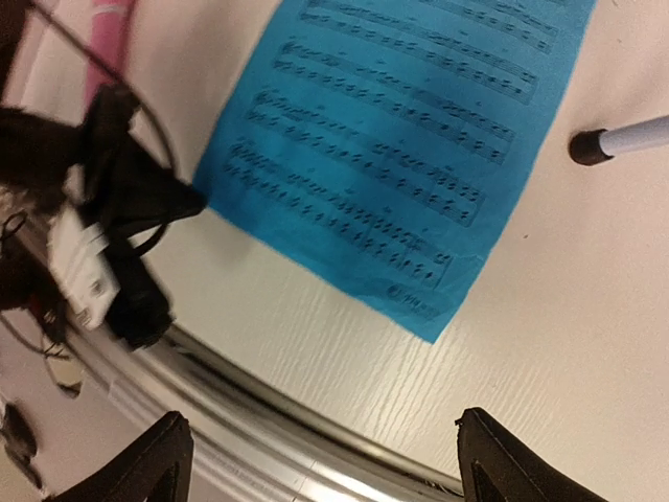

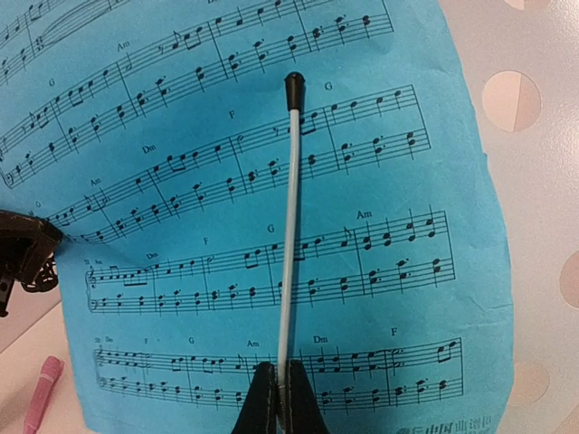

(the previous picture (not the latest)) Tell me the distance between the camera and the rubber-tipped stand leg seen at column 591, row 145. 5.9 inches
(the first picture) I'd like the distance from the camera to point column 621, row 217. 6.5 inches
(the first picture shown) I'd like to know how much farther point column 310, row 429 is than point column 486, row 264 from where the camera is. 1.9 inches
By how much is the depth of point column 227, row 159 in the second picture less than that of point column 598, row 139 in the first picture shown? 1.3 inches
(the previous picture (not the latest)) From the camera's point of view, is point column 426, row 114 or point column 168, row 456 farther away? point column 426, row 114
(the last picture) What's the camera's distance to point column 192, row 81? 3.8 inches
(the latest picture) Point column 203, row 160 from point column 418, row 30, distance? 3.5 inches
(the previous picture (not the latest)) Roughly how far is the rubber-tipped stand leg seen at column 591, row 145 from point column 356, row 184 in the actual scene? 5.6 inches
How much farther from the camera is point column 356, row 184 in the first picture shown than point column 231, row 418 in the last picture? 4.2 inches
